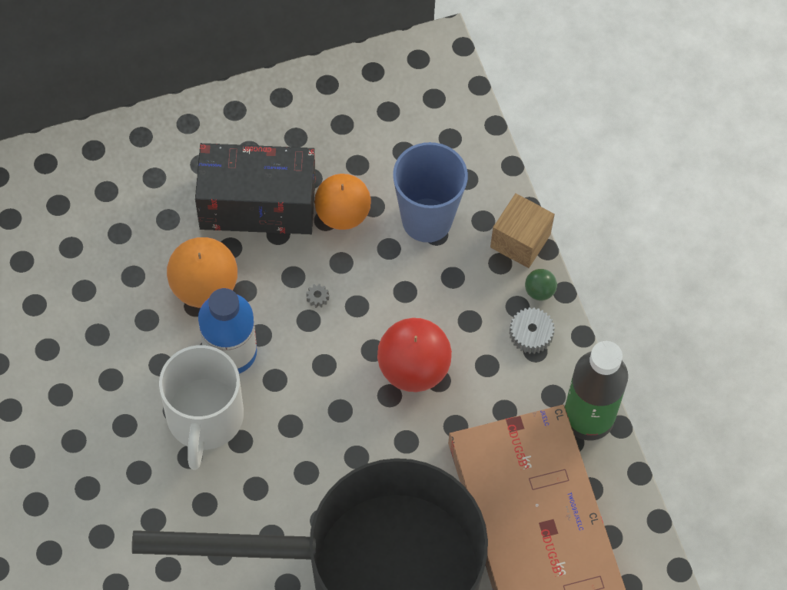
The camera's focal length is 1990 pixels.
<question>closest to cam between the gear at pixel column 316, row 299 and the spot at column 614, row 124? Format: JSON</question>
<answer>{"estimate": "gear at pixel column 316, row 299"}</answer>
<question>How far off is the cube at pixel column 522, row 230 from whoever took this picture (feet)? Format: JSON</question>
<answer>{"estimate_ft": 6.9}</answer>
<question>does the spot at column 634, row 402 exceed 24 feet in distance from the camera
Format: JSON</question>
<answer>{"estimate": false}</answer>
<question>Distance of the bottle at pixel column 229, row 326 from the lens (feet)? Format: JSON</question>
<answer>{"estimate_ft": 6.5}</answer>
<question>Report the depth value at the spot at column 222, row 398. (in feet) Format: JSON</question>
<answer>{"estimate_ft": 6.7}</answer>
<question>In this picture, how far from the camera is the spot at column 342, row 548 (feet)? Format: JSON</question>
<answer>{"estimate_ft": 6.5}</answer>
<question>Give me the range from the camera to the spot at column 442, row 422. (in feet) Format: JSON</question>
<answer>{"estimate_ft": 6.7}</answer>
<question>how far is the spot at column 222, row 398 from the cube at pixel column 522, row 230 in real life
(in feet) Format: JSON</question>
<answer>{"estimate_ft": 1.2}</answer>
